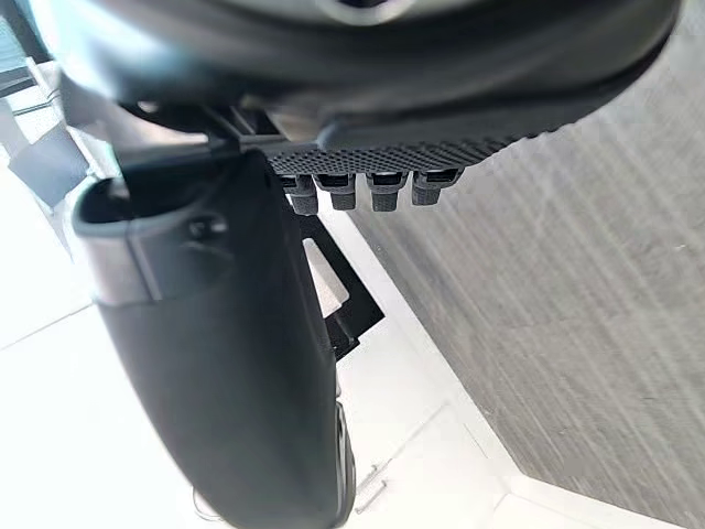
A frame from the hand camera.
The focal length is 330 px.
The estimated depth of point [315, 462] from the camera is 6.9 cm.
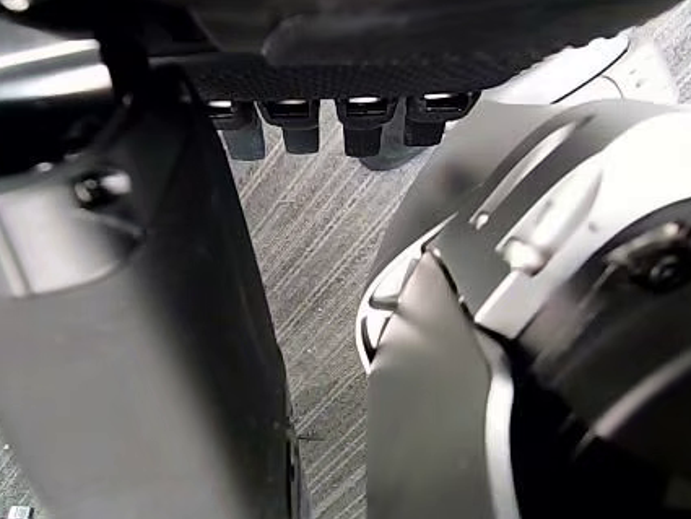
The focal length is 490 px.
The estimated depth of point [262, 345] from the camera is 7.4 cm.
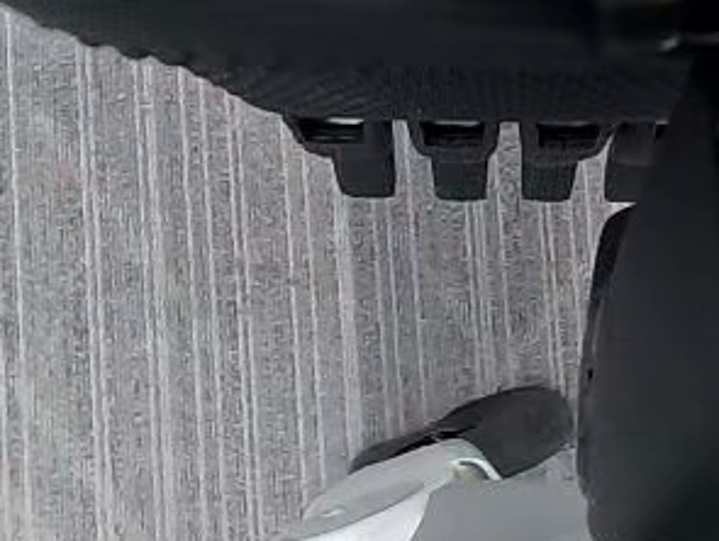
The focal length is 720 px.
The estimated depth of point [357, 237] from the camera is 63.4 cm.
